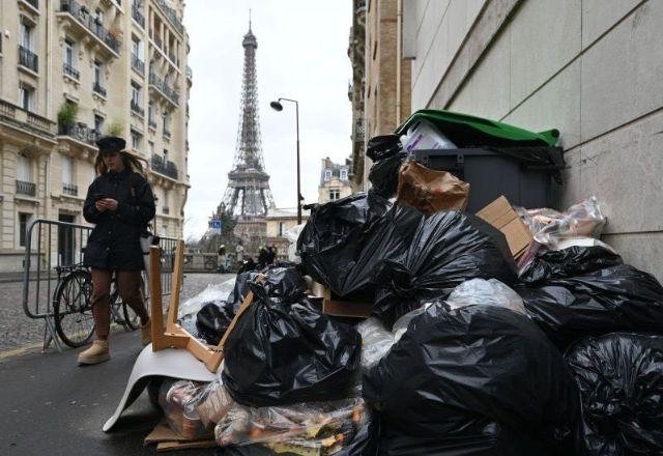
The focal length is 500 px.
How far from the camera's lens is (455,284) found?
2.18 meters

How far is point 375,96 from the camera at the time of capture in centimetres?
1413

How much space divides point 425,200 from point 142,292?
3323mm

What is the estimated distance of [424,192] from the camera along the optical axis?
2965 mm

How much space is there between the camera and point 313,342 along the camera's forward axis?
2.01m

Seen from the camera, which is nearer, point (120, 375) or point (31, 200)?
point (120, 375)

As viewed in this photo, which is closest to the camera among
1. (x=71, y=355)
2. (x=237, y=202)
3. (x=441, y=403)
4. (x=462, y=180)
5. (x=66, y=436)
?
(x=441, y=403)

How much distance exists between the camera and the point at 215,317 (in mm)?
2811

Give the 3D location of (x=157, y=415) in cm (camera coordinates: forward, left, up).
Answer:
(267, 93, -100)

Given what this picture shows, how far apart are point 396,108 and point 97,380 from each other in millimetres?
10137

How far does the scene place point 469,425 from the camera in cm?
149

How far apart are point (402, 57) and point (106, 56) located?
23994mm

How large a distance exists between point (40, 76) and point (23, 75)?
992mm

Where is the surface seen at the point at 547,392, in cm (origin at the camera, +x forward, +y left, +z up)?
(150, -65, -49)

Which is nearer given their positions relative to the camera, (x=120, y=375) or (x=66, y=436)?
(x=66, y=436)

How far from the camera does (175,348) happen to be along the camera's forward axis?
8.02ft

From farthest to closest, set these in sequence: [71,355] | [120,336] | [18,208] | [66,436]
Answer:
[18,208], [120,336], [71,355], [66,436]

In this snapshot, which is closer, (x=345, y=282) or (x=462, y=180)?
(x=345, y=282)

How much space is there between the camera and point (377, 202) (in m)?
2.72

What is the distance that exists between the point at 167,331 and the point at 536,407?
178 cm

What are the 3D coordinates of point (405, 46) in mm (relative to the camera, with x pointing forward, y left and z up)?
(9875, -1471, 3611)

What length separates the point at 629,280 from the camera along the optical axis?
6.37 feet

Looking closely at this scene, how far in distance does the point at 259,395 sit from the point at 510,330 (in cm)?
96
